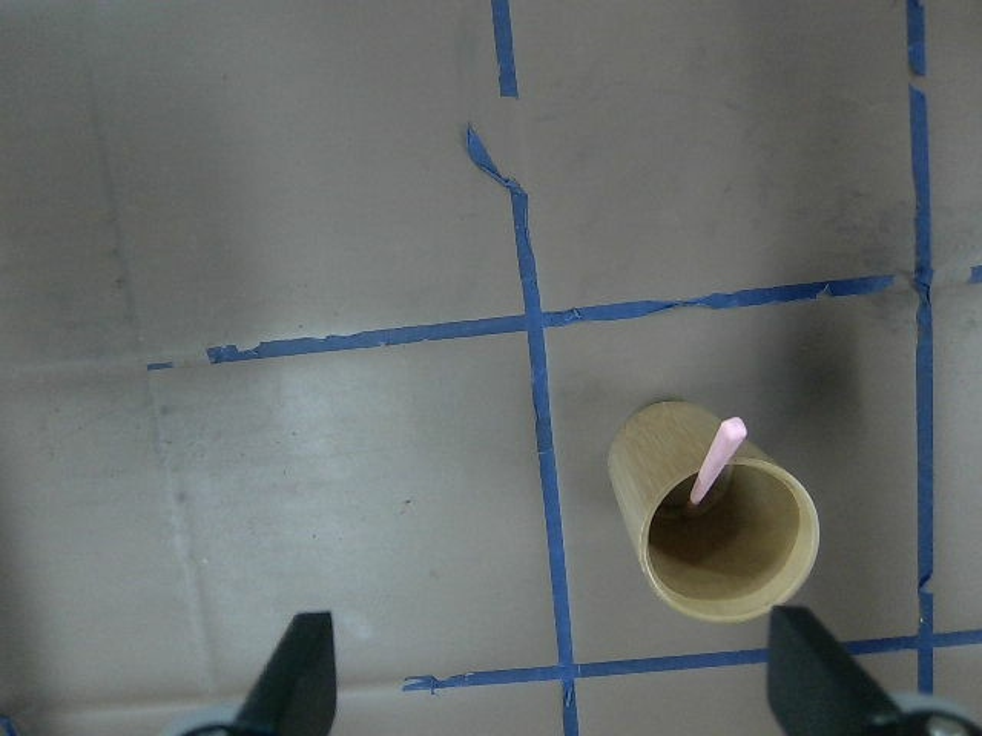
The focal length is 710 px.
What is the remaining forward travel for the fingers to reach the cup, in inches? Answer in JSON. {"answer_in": 8.5}
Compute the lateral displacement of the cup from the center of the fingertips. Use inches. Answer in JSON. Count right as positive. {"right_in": 4.4}
